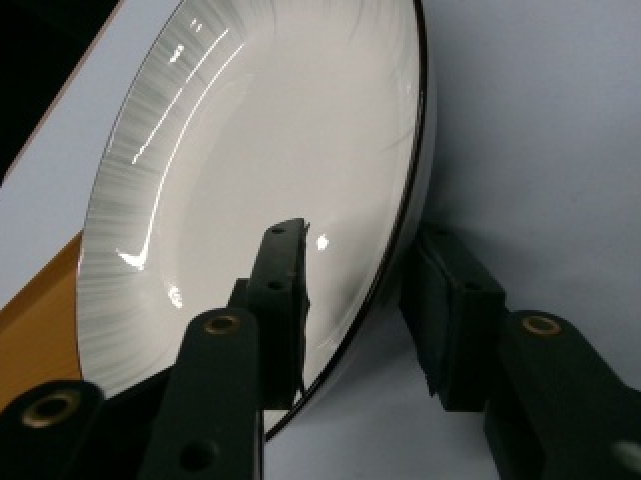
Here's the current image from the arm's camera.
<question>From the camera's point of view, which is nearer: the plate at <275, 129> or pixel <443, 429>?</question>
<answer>pixel <443, 429></answer>
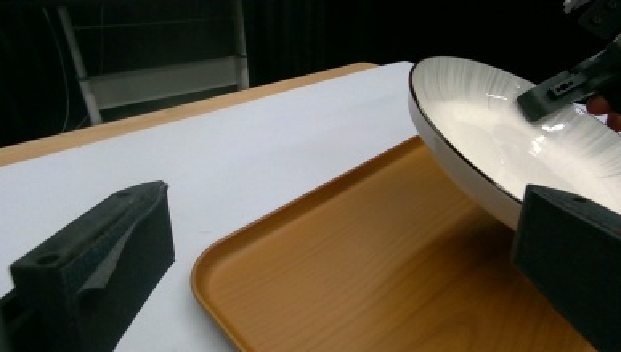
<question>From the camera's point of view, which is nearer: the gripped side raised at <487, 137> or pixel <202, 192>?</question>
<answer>gripped side raised at <487, 137></answer>
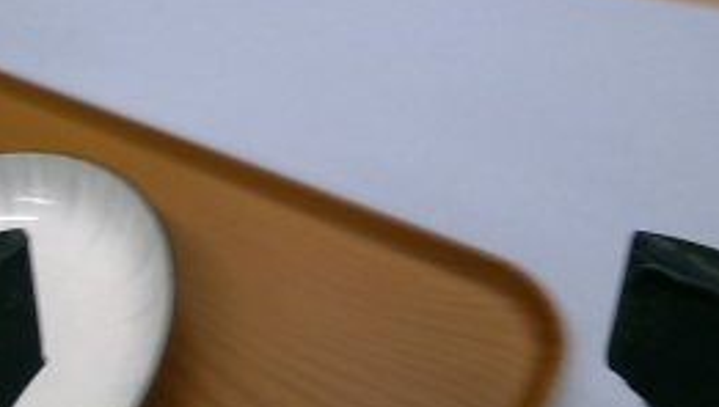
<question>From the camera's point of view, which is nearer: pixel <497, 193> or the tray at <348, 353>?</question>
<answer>tray at <348, 353></answer>
